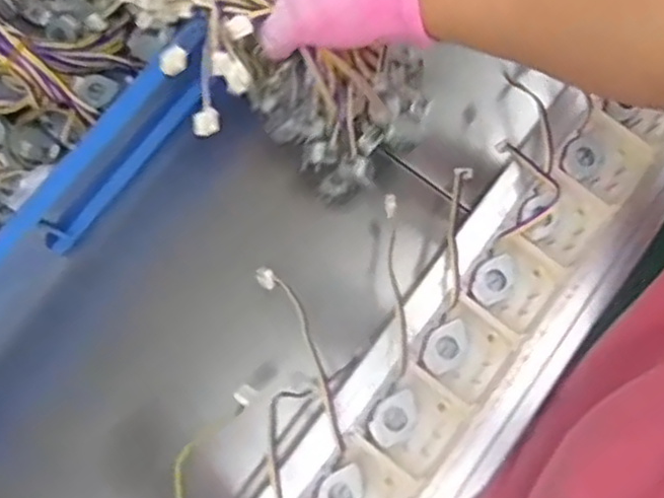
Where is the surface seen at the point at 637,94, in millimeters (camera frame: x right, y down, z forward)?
(176, -89, 381)

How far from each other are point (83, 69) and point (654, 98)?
1.324 ft

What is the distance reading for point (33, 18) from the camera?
1.799 feet

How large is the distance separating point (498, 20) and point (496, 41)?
0.012 m

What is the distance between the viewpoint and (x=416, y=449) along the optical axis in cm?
42.2

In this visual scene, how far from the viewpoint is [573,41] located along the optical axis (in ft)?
1.257

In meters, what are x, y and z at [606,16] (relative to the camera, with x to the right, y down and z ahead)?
(0.155, -0.131, 0.369)

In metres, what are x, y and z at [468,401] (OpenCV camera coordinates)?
(0.082, 0.086, 0.419)

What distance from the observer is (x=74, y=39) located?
553 millimetres

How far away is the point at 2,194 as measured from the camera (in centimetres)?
53.3

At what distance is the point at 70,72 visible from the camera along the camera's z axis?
53.7cm

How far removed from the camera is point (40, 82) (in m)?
0.523

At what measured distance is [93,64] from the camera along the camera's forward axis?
0.543 m

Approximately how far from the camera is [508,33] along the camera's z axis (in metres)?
0.395
